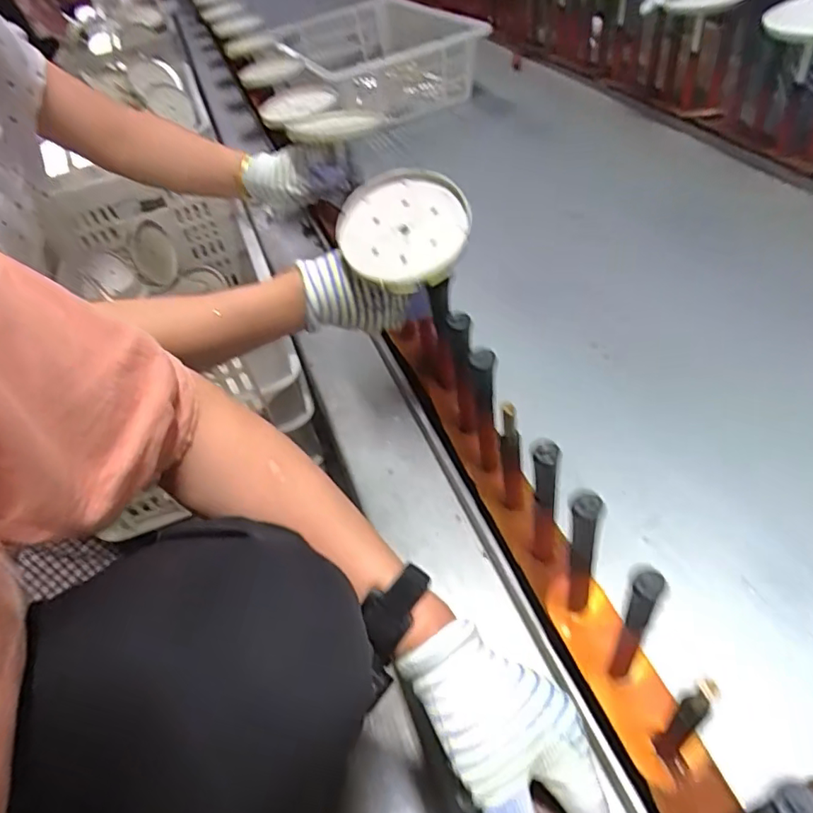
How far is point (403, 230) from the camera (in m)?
0.451
